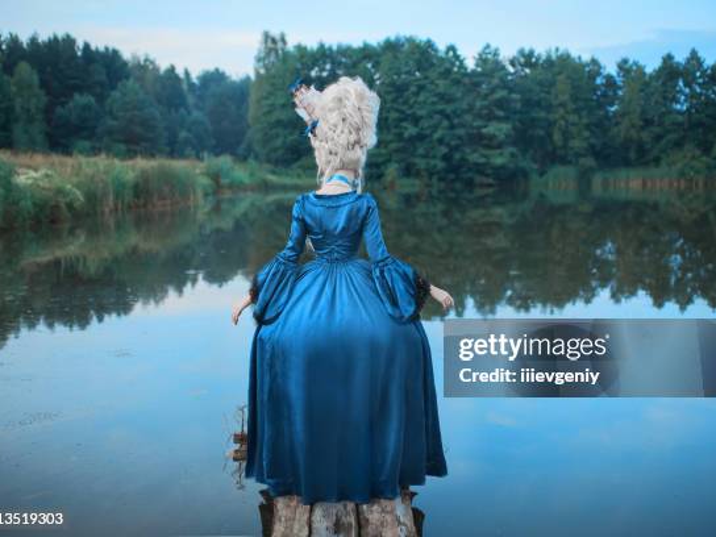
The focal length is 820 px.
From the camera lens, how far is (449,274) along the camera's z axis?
372 inches

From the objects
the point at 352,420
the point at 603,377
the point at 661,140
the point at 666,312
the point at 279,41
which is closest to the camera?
the point at 352,420

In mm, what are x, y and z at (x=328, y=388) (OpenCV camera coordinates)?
(-97, 394, 2687)

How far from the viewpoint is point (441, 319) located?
22.4ft

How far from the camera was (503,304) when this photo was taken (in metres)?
7.39

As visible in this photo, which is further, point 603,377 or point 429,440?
point 603,377

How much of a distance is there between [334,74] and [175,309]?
131ft

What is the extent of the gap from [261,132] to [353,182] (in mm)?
42954

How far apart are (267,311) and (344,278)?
29cm

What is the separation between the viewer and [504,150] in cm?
4164

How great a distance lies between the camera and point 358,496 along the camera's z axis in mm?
2754

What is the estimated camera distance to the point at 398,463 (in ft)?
8.97

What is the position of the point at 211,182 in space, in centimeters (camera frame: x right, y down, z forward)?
(-521, -306, 2927)

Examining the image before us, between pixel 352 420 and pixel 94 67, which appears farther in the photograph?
pixel 94 67

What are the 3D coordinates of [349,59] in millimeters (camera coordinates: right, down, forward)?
(-467, -11416, 44982)

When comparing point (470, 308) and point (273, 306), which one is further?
point (470, 308)

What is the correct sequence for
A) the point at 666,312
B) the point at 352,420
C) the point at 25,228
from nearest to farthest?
1. the point at 352,420
2. the point at 666,312
3. the point at 25,228

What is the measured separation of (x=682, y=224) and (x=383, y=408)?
14.9 meters

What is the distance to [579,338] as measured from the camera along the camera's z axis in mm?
5504

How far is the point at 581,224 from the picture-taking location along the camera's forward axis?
54.3 feet

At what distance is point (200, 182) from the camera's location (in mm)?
25127

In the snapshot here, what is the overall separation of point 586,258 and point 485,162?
103ft

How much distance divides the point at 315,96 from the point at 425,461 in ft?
4.55
